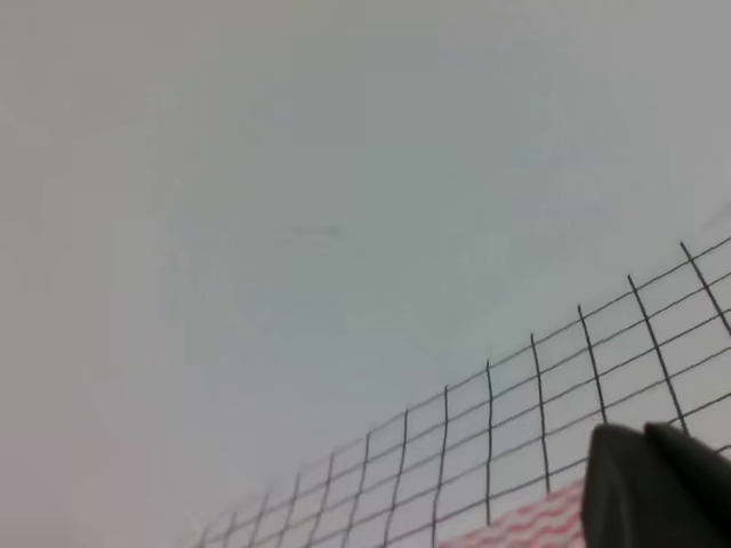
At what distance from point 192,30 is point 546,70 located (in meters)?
0.271

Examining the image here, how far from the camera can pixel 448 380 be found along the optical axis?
0.667m

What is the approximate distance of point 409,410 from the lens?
0.684 meters

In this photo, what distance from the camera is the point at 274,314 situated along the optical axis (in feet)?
2.169

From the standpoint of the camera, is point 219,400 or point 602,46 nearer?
point 602,46

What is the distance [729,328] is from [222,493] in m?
0.549

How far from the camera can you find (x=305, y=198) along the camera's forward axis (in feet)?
1.964

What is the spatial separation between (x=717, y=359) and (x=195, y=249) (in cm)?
43.1

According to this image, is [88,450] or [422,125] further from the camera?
[88,450]

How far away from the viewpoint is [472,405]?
0.608 meters

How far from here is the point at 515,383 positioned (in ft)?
1.925

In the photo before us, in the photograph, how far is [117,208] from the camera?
0.627 metres

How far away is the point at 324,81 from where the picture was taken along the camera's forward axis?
54.8cm

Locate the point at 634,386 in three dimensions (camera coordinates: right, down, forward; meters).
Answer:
(0.193, 0.064, 0.482)

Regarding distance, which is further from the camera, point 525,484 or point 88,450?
point 88,450

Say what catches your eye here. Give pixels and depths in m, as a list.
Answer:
- towel (524, 526): 0.449 m

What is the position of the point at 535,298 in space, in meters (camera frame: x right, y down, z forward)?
(0.161, 0.004, 0.618)

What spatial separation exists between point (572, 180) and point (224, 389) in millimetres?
392
